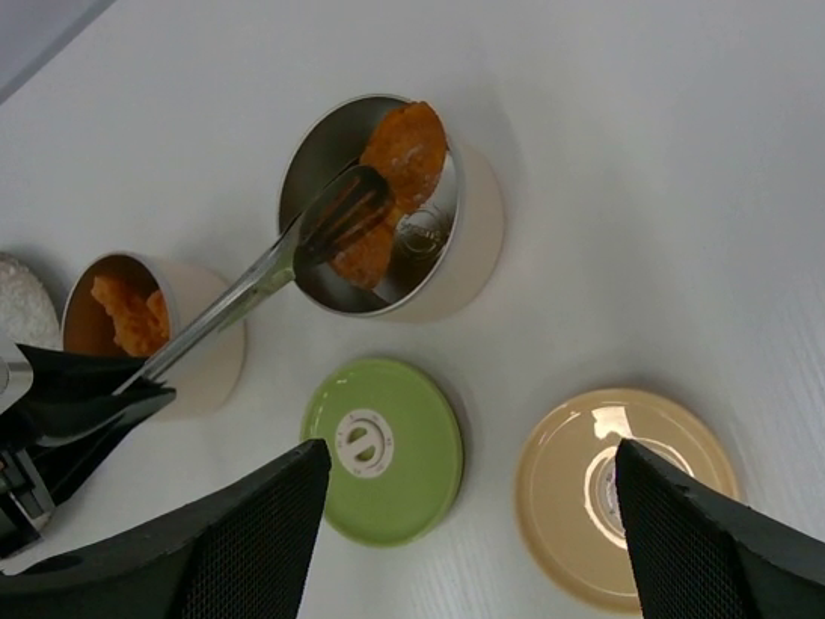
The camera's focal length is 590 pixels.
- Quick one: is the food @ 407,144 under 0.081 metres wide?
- yes
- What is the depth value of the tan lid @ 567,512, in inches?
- 12.3 inches
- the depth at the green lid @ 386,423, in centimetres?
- 35.9 centimetres
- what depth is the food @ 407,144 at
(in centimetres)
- 28.3 centimetres
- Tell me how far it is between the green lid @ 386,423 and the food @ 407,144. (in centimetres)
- 16.2 centimetres
